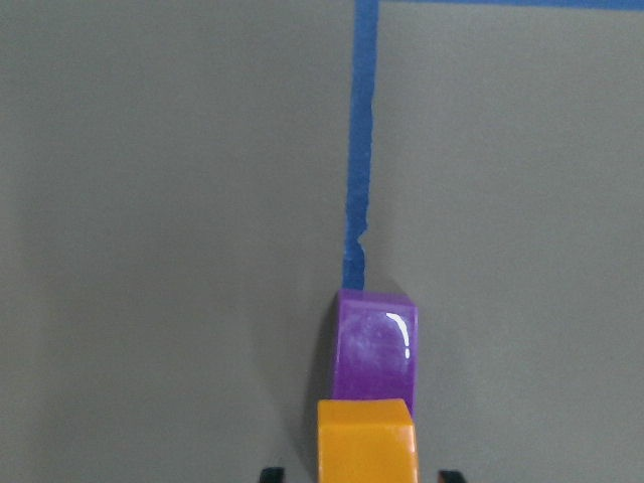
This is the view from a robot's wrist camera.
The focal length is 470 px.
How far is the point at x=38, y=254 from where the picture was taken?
19.9 cm
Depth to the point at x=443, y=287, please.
20.1 cm
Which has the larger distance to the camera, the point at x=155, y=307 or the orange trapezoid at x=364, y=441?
the point at x=155, y=307
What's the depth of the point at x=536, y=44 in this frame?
19.1 cm
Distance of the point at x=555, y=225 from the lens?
19.9 cm
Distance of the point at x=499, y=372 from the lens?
20.5 cm
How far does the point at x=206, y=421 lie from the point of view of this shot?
20.7 cm
